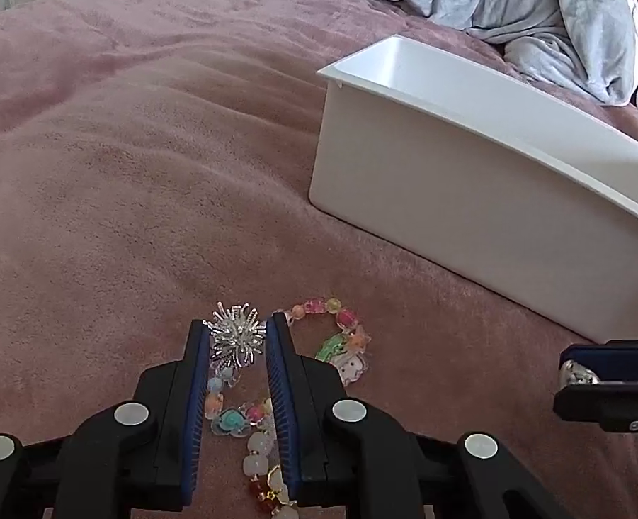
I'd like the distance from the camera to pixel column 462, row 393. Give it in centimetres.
Approx. 21.3 cm
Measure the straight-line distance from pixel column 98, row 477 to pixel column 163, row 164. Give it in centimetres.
Approx. 23.2 cm
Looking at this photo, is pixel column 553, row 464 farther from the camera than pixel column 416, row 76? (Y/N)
N
